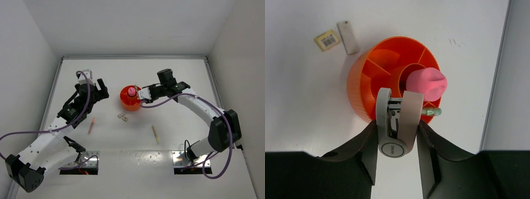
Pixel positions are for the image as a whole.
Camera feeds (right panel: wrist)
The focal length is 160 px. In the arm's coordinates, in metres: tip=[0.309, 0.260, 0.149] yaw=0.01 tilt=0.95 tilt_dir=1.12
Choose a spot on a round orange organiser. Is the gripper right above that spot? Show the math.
Round orange organiser: pixel (359, 93)
Where the gripper would land: (367, 116)
Offset right in the picture ≈ -0.009 m
Offset up in the picture ≈ 0.029 m
Picture right, in the arm's axes = (cos(yaw), sin(yaw)) = (cos(0.01), sin(0.01)) = (1.000, 0.010)
Picture up, in the arm's axes = (-sin(yaw), cos(yaw)) = (-0.010, 1.000)
Move = offset right * picture right + offset up * picture up = -0.009 * (1.000, 0.010) + 0.029 * (-0.010, 1.000) = (-0.009, 0.029) m
Target = tip + move = (0.309, 0.260) + (-0.009, 0.029) = (0.300, 0.289) m
Length of the move = sqrt((-0.009)^2 + 0.029^2) = 0.030 m
Lined up (within 0.02 m)? 0.030 >= 0.02, so no
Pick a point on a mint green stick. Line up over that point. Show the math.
Mint green stick: pixel (432, 111)
Where the gripper would land: (367, 116)
Offset right in the picture ≈ 0.109 m
Offset up in the picture ≈ 0.000 m
Picture right, in the arm's axes = (cos(yaw), sin(yaw)) = (cos(0.01), sin(0.01)) = (1.000, 0.010)
Picture up, in the arm's axes = (-sin(yaw), cos(yaw)) = (-0.010, 1.000)
Move = offset right * picture right + offset up * picture up = 0.109 * (1.000, 0.010) + 0.000 * (-0.010, 1.000) = (0.109, 0.001) m
Target = tip + move = (0.309, 0.260) + (0.109, 0.001) = (0.418, 0.261) m
Length of the move = sqrt(0.109^2 + 0.001^2) = 0.109 m
Lined up before the move (within 0.02 m)? 0.109 >= 0.02, so no
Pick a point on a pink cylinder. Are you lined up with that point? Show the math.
Pink cylinder: pixel (426, 84)
Where the gripper would land: (367, 116)
Offset right in the picture ≈ 0.050 m
Offset up in the picture ≈ 0.038 m
Picture right, in the arm's axes = (cos(yaw), sin(yaw)) = (cos(0.01), sin(0.01)) = (1.000, 0.010)
Picture up, in the arm's axes = (-sin(yaw), cos(yaw)) = (-0.010, 1.000)
Move = offset right * picture right + offset up * picture up = 0.050 * (1.000, 0.010) + 0.038 * (-0.010, 1.000) = (0.050, 0.038) m
Target = tip + move = (0.309, 0.260) + (0.050, 0.038) = (0.359, 0.298) m
Length of the move = sqrt(0.050^2 + 0.038^2) = 0.063 m
Lined up (within 0.02 m)? 0.063 >= 0.02, so no
